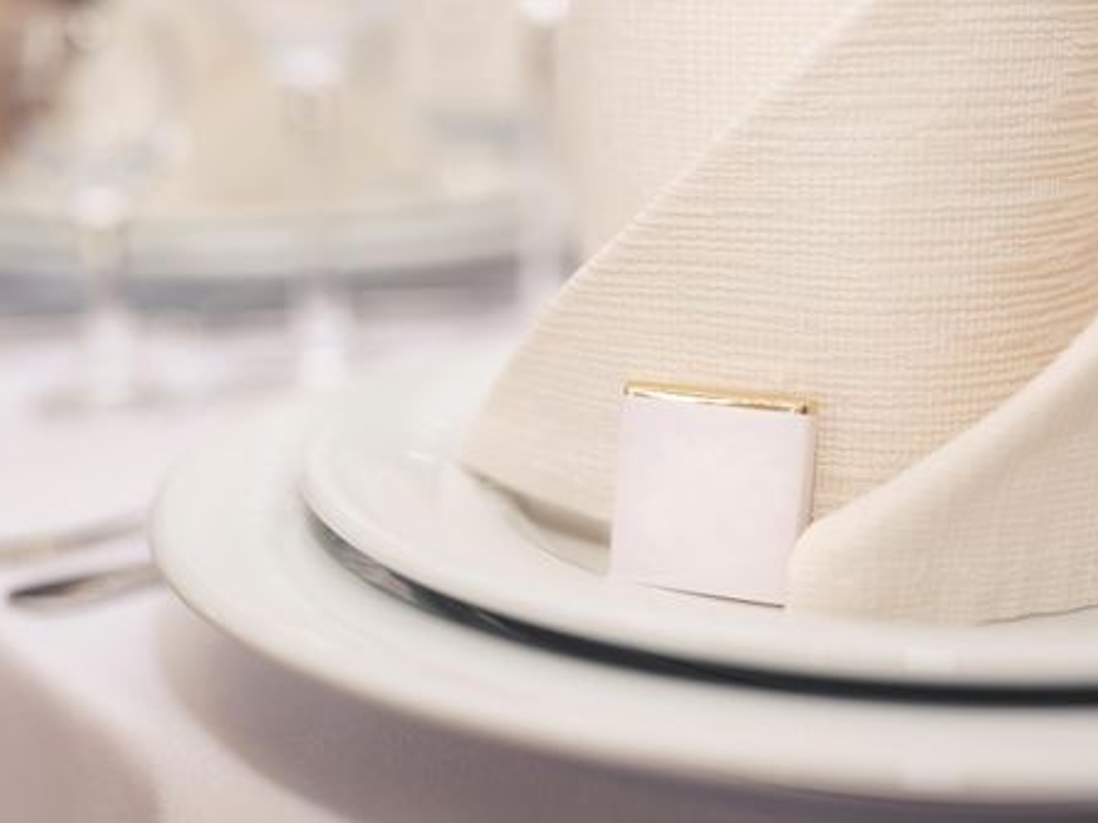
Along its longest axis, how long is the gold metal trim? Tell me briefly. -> 3.4 centimeters or so.
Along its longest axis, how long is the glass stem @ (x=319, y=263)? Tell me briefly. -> 9.4 centimeters or so.
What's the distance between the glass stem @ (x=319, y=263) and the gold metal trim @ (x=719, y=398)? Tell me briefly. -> About 36.8 centimeters.
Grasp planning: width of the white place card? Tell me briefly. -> About 3.5 centimeters.
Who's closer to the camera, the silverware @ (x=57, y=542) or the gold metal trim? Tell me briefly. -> Looks like the gold metal trim.
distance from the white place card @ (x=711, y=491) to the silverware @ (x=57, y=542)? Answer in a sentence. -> I get 17.8 centimeters.
